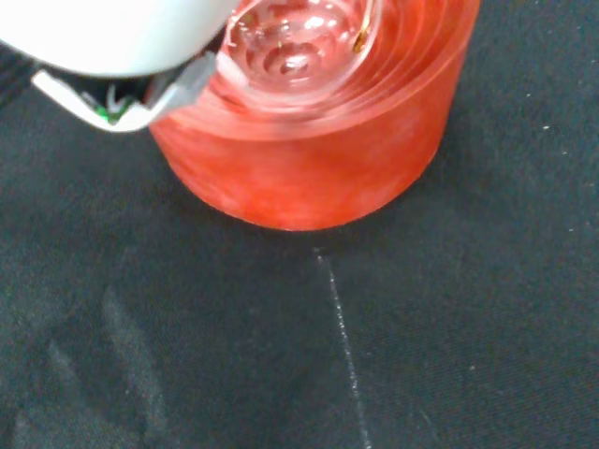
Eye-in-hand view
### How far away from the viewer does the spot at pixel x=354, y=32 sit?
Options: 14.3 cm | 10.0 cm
14.3 cm

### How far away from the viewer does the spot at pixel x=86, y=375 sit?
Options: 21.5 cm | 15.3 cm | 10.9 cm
15.3 cm

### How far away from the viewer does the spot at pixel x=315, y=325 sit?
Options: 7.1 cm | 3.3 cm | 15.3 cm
15.3 cm

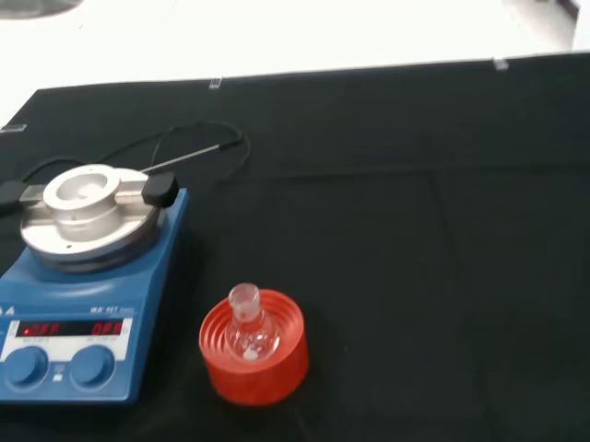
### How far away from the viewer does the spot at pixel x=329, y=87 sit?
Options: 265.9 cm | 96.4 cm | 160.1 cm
96.4 cm

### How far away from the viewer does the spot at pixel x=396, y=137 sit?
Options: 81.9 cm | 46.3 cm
81.9 cm

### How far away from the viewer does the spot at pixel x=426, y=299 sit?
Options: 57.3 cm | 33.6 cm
57.3 cm

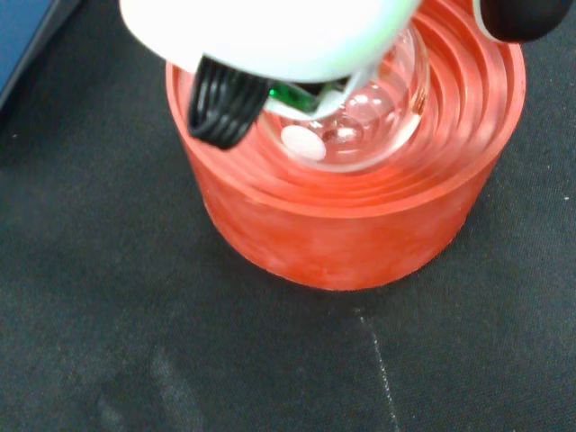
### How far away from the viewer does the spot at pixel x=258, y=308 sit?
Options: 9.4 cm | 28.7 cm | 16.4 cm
16.4 cm

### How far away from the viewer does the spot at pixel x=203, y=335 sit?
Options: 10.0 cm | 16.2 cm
16.2 cm

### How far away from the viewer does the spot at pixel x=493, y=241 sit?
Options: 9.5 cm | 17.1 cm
17.1 cm

